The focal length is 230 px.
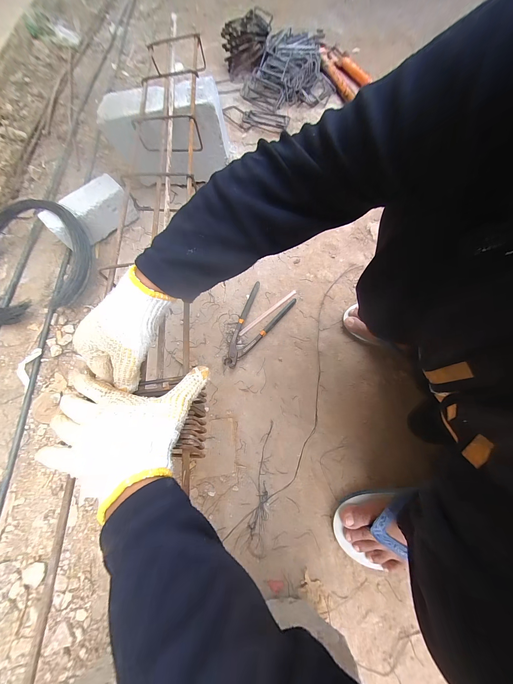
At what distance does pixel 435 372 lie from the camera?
0.21 meters

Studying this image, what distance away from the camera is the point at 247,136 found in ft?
2.51

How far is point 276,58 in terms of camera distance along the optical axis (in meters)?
0.77

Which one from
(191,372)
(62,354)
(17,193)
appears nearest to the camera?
(191,372)

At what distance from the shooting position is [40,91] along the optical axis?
903 mm

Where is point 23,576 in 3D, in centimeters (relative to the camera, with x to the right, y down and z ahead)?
(-38.3, 38.4, 37.7)

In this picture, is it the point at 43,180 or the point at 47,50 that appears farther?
the point at 47,50

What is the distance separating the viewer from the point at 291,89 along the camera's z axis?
765 mm

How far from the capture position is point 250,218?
0.22 metres

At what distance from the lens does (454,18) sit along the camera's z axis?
116.4 cm

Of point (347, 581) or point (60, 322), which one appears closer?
point (347, 581)

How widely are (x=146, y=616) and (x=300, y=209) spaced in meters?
0.30

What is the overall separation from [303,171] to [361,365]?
412 millimetres

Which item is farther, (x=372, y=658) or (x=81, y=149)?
(x=81, y=149)

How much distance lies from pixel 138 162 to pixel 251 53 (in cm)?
63.4

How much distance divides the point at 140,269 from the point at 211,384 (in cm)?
31.9

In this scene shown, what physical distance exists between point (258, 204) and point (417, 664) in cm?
66.4

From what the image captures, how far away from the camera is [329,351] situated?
1.693ft

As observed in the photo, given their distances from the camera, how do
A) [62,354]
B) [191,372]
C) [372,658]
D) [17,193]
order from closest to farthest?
1. [191,372]
2. [372,658]
3. [62,354]
4. [17,193]

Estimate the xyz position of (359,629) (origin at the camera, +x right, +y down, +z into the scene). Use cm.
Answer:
(16.0, 44.6, 35.7)

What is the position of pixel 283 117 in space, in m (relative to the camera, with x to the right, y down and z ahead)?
(0.091, -0.751, 0.771)

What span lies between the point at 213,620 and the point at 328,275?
0.59m

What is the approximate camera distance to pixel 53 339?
0.53 metres
